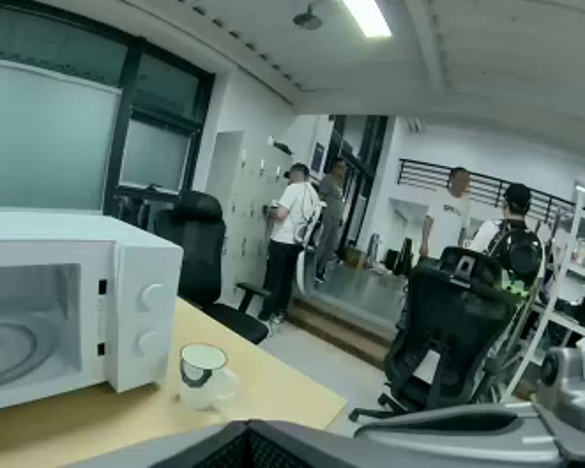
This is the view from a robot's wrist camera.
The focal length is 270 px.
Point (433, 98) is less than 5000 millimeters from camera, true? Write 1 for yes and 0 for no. 1
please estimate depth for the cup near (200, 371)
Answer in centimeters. 31.6 centimeters
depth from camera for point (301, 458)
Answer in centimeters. 6.3 centimeters
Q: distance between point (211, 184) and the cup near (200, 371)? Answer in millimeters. 2386 millimeters
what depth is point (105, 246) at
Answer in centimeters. 27.1 centimeters
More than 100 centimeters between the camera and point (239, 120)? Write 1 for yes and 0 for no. 1
